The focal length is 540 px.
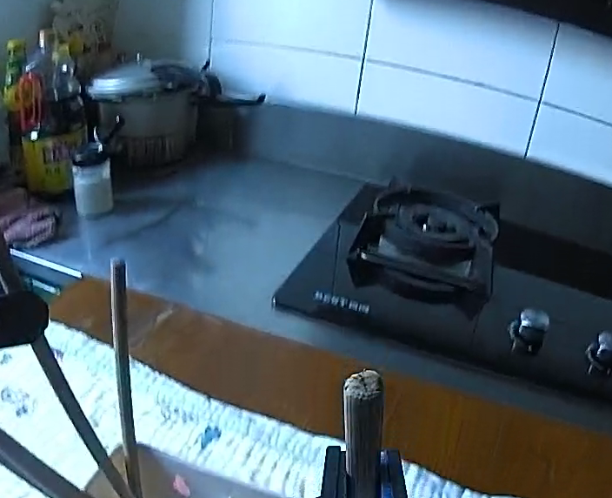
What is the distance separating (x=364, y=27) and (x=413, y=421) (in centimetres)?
72.7

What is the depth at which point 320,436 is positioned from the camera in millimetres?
461

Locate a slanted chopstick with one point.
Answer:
[63, 388]

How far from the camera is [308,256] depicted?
2.464 ft

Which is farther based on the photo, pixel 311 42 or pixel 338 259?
pixel 311 42

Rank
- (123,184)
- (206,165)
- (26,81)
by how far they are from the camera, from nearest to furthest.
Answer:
(26,81)
(123,184)
(206,165)

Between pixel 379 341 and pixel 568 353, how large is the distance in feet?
0.82

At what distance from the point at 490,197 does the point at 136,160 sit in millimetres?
660

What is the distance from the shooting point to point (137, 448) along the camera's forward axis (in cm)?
26.4

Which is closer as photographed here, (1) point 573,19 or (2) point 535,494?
(2) point 535,494

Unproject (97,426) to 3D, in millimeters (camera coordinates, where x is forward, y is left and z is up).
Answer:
(447, 194, -155)

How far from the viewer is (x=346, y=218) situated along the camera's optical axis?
862 millimetres

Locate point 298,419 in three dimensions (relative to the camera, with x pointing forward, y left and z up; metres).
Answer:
(0.477, 0.008, -0.156)

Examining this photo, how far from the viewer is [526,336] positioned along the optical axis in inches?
24.42

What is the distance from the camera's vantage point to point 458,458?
0.45 m

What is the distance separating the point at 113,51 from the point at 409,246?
833 millimetres

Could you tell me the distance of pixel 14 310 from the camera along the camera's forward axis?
6.32 inches

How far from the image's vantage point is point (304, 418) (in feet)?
1.57
